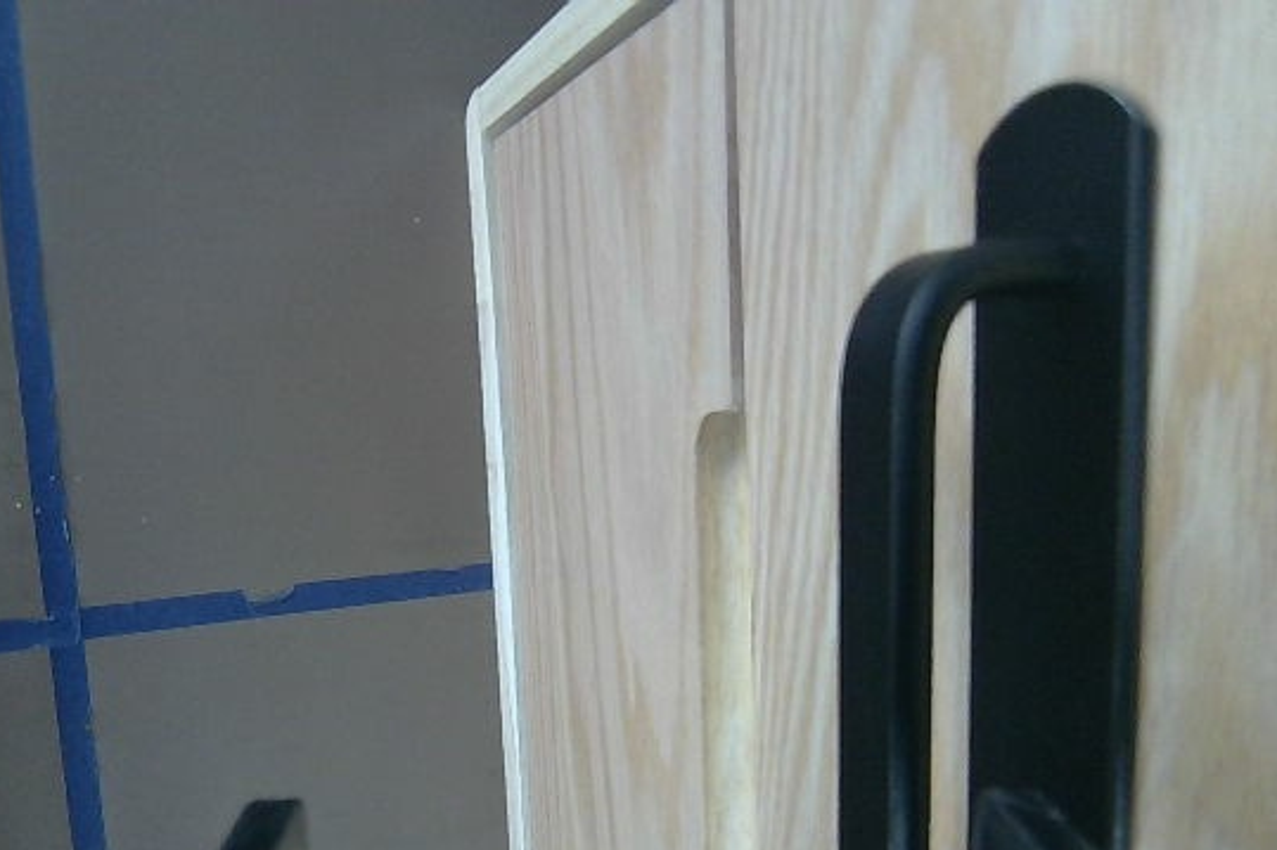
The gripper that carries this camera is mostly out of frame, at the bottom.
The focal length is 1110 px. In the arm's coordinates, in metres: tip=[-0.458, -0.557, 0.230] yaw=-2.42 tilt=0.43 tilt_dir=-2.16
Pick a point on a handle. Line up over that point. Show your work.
Handle: at (1053, 271)
Spot straight below the gripper: (337, 624)
Gap right in the image ≈ 0.048 m
Gap up in the image ≈ 0.077 m
Image right, in the arm's axes = (cos(yaw), sin(yaw)) = (cos(-2.42), sin(-2.42)) = (-0.751, -0.661)
Image up, in the arm's axes = (-sin(yaw), cos(yaw)) = (0.661, -0.751)
Move = gap right × image right + gap up × image up = 0.048 × (-0.751, -0.661) + 0.077 × (0.661, -0.751) = (0.015, -0.090) m
New position = tip + move = (-0.458, -0.557) + (0.015, -0.090) = (-0.443, -0.647) m
Distance to move = √(0.015² + (-0.090)²) = 0.091 m
Lined up before moving (within 0.02 m)? 0.091 ≥ 0.02, so no
